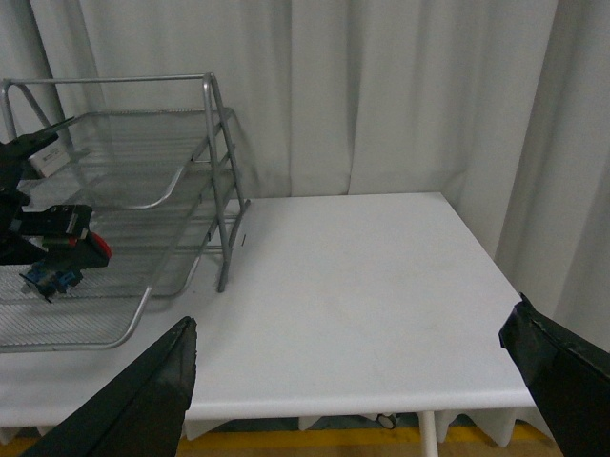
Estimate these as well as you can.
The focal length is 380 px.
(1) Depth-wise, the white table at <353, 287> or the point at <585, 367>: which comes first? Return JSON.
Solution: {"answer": "point at <585, 367>"}
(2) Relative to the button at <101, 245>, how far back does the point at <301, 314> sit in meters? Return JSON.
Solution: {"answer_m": 0.125}
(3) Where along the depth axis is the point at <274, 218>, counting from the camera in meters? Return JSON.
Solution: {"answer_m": 0.693}
